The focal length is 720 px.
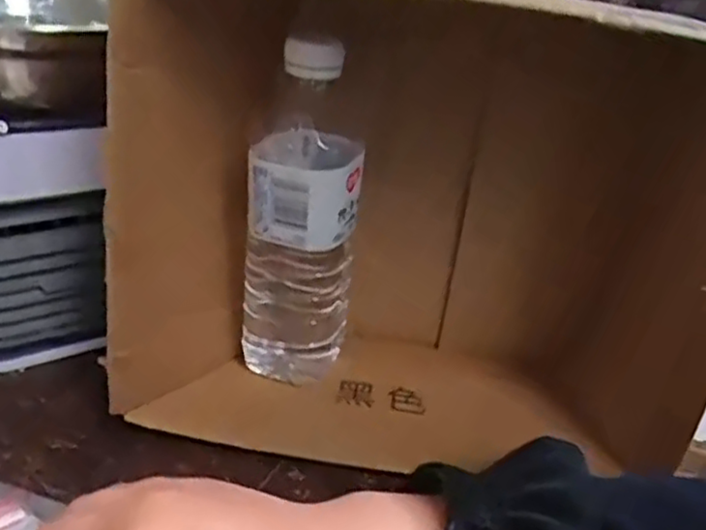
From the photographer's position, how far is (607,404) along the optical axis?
647mm

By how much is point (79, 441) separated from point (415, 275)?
29.1 cm

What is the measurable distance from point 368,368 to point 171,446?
13.9cm

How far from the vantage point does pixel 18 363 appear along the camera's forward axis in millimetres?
461

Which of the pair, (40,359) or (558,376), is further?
(558,376)

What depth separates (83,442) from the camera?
16.18 inches

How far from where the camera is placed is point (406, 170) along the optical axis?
49.8 centimetres

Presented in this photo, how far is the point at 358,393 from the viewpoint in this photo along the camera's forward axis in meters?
0.47

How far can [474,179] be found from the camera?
0.47 m

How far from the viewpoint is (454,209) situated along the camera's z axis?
0.51 metres

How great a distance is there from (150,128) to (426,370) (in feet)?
0.78

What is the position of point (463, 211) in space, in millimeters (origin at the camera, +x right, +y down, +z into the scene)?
(78, -38, 508)

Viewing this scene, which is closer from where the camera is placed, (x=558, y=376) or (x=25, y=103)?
(x=25, y=103)

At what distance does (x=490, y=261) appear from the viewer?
0.54 m

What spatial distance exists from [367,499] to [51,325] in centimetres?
25.9

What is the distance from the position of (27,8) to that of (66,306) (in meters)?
0.19

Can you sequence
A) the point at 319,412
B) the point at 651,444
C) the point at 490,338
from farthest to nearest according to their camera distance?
the point at 651,444
the point at 490,338
the point at 319,412

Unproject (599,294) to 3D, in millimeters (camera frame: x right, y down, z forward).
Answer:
(181, 22, 530)

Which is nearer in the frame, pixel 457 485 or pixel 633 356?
pixel 457 485

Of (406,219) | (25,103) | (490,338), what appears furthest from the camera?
(490,338)

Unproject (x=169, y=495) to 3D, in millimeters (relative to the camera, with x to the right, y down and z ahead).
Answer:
(-75, 95, 296)

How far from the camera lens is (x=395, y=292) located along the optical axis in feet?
2.02

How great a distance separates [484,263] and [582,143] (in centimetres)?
20.8
